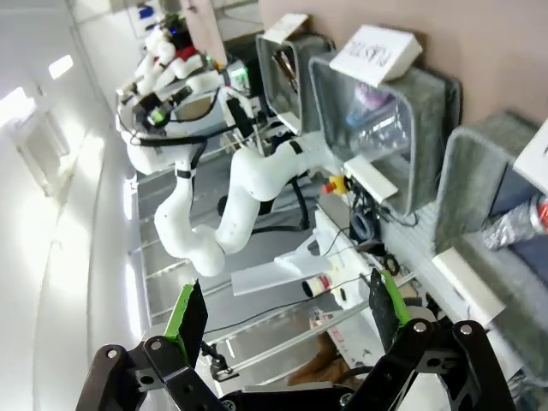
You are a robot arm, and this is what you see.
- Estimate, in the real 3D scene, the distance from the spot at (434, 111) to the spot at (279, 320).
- 3.14 metres
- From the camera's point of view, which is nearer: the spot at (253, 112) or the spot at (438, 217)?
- The spot at (438, 217)
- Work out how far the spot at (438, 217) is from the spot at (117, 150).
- 5.41 metres
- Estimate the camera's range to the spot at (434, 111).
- 0.36 metres
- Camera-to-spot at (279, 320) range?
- 3.21 metres
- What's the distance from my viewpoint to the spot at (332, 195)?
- 1.39 metres
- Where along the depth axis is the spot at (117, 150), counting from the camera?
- 4.83 metres
